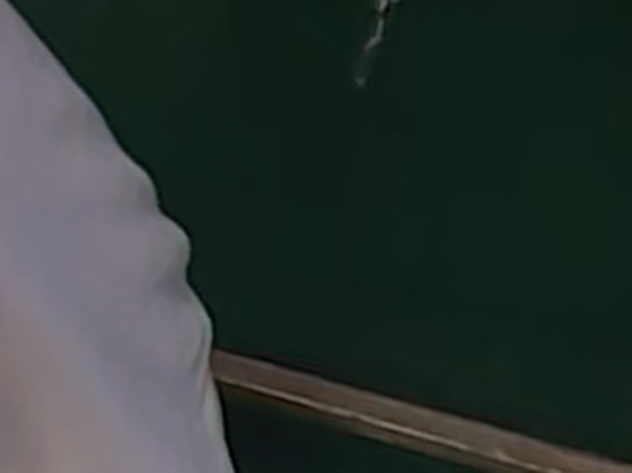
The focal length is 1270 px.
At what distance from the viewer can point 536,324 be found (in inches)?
93.88

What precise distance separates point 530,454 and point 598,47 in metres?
1.186

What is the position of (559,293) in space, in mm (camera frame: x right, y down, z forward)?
(440, 105, 2344)

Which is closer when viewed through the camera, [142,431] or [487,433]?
[142,431]

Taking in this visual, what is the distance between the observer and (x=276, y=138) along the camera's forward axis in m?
2.407

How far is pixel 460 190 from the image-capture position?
92.09 inches

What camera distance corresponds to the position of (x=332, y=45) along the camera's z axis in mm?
2298

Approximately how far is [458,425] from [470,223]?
1283mm

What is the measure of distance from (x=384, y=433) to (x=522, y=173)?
124.7cm

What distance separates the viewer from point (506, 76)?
2.216m

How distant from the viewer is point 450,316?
2.437 meters

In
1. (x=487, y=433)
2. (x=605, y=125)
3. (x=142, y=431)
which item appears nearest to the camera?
(x=142, y=431)

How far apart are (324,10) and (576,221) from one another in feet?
1.887

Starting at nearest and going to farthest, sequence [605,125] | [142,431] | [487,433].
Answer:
[142,431] → [487,433] → [605,125]

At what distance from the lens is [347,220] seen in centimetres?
241.6

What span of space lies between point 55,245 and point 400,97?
213.4cm

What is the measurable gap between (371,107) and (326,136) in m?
0.105

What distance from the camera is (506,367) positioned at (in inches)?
95.58

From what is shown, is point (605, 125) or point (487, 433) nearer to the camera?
point (487, 433)

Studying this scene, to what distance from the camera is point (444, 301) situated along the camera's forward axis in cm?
242.8

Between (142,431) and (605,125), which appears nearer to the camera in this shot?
(142,431)

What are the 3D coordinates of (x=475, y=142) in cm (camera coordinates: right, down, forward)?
(28.0, -16.4, 229.4)

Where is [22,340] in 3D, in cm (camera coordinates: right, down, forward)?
(-4.6, 1.6, 19.8)
